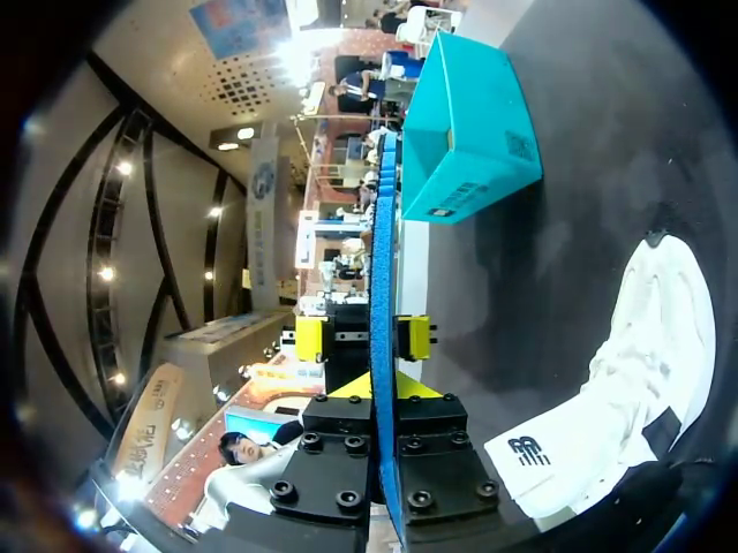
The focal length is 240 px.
The spot at pixel (356, 362) lies at roughly 0.2 m from the camera.
In camera coordinates, the spot at pixel (328, 100) has a depth of 4.6 m.
Looking at the spot at pixel (258, 139) and the spot at pixel (520, 97), the camera sits closer to the spot at pixel (520, 97).
The estimated depth of the spot at pixel (317, 126) from the camera is 5.1 m.
The camera is separated from the spot at pixel (235, 108) by 4.1 m.
The spot at pixel (321, 186) lies at roughly 6.2 m from the camera.
The straight-line distance between the spot at pixel (356, 362) and the spot at pixel (258, 139) is 7.1 m.
